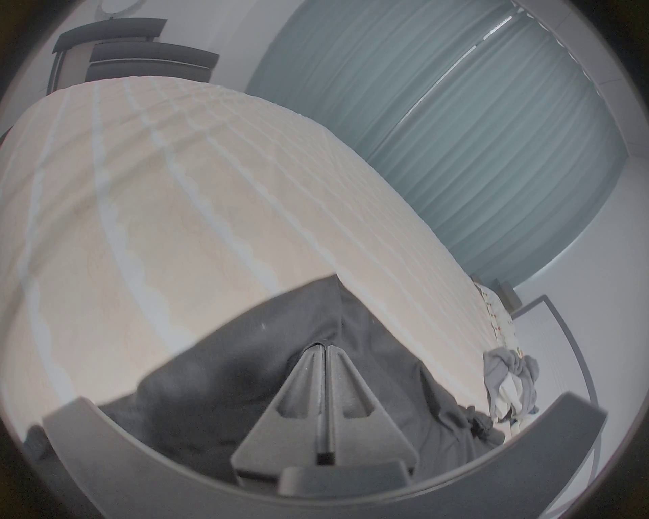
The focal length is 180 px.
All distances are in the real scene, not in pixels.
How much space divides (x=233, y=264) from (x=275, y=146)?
28.8 cm

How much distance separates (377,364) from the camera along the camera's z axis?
126 mm

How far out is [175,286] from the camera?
88 mm

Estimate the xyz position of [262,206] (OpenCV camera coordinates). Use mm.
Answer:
(-66, -56, 177)

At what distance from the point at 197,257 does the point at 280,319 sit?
0.072m

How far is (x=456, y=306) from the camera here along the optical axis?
40.9 centimetres

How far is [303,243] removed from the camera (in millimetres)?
181

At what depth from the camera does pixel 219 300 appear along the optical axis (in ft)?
0.332

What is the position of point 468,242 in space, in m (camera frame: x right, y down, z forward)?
(1.167, -0.137, 1.168)

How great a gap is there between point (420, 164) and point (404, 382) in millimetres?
1441

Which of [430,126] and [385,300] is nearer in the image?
[385,300]

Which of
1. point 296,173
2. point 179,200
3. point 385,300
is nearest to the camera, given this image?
point 179,200

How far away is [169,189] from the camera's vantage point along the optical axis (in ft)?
0.382

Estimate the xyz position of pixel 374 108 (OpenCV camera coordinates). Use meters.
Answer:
(0.389, -1.168, 1.066)

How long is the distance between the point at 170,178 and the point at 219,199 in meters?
0.055

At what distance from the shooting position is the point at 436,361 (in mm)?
200

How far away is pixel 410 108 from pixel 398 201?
2.964 feet

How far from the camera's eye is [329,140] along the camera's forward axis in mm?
719

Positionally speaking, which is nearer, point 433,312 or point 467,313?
point 433,312

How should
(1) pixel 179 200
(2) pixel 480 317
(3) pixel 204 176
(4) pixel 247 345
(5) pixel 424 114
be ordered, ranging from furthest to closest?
(5) pixel 424 114, (2) pixel 480 317, (3) pixel 204 176, (1) pixel 179 200, (4) pixel 247 345

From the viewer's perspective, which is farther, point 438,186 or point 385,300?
point 438,186

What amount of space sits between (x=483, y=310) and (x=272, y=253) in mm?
1061

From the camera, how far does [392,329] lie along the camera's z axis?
0.604 ft
